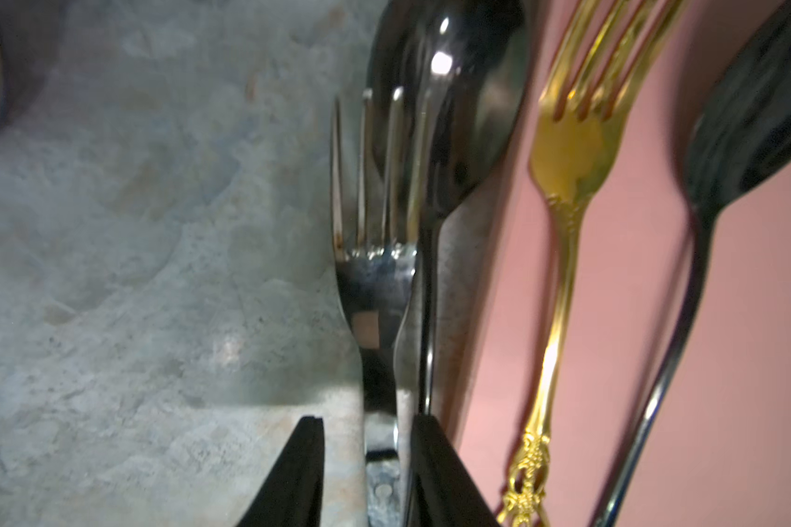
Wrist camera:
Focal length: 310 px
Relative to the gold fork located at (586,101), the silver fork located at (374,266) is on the left in the image.
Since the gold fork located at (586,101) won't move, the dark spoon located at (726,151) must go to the left in the image to meet it.
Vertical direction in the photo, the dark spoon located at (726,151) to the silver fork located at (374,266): down.
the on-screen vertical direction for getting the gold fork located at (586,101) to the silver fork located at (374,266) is down
